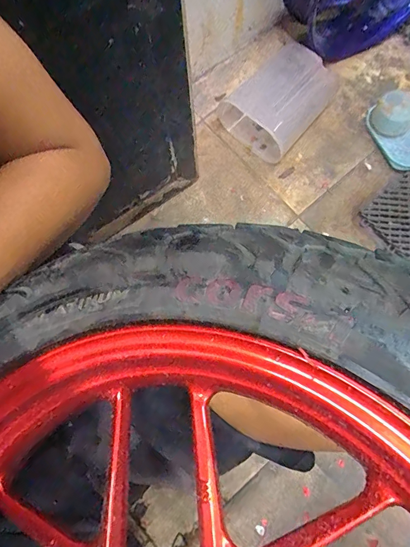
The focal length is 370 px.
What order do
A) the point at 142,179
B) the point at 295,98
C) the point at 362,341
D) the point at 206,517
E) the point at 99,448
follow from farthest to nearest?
the point at 295,98 > the point at 142,179 > the point at 99,448 > the point at 206,517 > the point at 362,341

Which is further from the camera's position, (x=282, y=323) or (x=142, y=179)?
(x=142, y=179)

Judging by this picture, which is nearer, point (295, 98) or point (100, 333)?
point (100, 333)

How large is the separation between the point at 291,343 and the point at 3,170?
208 millimetres

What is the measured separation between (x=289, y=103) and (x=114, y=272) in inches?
26.12

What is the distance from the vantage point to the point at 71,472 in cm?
36.5

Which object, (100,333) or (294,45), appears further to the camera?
(294,45)

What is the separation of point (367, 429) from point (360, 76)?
0.861 m

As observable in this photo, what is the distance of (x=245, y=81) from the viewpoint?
807 mm

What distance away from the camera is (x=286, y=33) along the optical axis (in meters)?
0.814

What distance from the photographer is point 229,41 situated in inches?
31.23

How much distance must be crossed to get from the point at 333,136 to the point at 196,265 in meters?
0.727

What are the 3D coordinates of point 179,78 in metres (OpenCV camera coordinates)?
(-0.033, -0.248, 0.476)

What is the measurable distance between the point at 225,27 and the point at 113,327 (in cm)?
75.2

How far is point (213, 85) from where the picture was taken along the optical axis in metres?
0.829

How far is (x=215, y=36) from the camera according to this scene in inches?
29.73

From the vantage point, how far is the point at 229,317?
0.196m

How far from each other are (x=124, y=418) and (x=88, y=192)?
0.560ft

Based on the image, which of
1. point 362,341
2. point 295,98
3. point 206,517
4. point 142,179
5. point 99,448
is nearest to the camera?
point 362,341

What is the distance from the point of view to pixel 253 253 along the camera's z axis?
0.640 ft

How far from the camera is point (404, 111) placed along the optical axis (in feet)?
2.417

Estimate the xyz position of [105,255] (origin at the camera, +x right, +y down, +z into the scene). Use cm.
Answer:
(-6.0, -1.1, 22.7)

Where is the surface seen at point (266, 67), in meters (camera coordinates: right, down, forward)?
(0.131, -0.438, 0.798)
